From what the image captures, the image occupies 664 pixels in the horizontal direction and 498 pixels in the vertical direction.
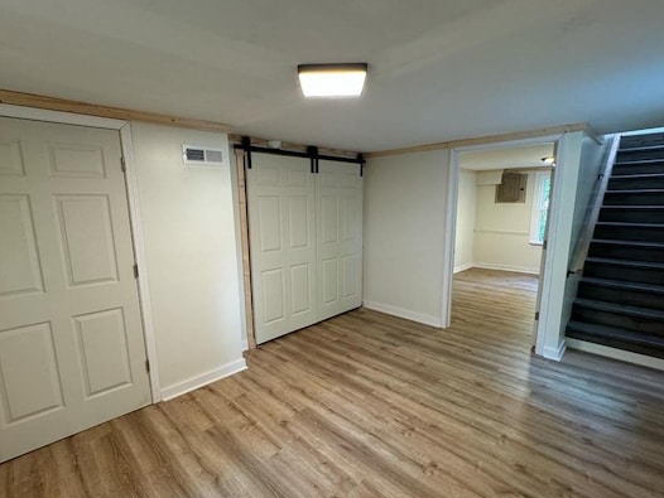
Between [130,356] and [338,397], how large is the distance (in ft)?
5.35

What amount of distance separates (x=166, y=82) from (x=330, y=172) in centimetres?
245

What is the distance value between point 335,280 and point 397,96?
269 centimetres

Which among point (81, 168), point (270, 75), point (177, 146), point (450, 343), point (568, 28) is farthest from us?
point (450, 343)

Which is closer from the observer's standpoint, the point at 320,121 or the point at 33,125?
the point at 33,125

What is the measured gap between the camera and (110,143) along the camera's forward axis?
6.96 ft

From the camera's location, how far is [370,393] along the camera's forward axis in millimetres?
2589

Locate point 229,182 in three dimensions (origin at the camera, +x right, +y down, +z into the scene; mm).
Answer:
(-886, -565, 2716)

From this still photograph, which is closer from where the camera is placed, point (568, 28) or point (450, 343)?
point (568, 28)

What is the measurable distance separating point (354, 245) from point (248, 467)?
3.09m

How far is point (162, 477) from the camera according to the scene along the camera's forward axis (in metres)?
1.77

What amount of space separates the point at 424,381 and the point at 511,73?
2.32 metres

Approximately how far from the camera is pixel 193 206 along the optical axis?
255cm

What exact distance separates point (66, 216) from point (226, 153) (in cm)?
123

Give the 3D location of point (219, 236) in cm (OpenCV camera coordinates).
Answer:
(-98, -10, 273)

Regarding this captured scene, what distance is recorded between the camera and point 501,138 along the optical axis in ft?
10.6

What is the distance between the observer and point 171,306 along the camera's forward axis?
8.18 ft

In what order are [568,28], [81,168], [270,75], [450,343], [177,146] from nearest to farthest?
[568,28], [270,75], [81,168], [177,146], [450,343]

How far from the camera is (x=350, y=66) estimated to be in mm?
1517

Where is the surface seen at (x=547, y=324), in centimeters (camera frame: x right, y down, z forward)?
(209, 75, 317)

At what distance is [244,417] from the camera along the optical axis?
7.51 ft

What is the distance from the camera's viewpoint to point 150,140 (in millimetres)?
2287

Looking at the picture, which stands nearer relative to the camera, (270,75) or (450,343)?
(270,75)
